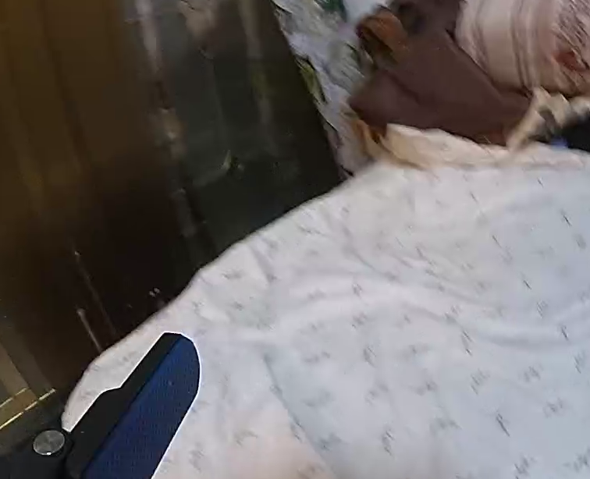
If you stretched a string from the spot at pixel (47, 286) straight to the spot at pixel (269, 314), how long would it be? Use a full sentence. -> The real-world distance between the spot at pixel (47, 286) and the spot at pixel (269, 314) is approximately 53.8 centimeters.
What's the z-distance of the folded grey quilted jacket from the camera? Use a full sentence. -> I can't see the folded grey quilted jacket here.
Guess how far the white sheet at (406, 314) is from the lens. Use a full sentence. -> The white sheet at (406, 314) sits 50.3 centimeters from the camera.
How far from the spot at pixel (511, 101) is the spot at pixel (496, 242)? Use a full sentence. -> The distance of the spot at pixel (496, 242) from the spot at pixel (511, 101) is about 25.1 centimeters.
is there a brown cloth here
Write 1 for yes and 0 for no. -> 1
